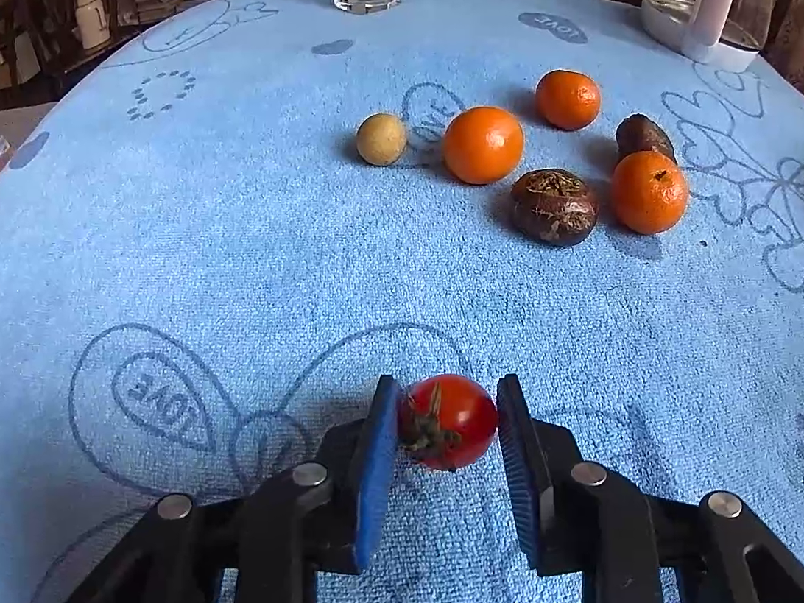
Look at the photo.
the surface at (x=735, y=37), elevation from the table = 5 cm
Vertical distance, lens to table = 14 cm
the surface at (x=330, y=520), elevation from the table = 5 cm
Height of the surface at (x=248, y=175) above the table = 0 cm
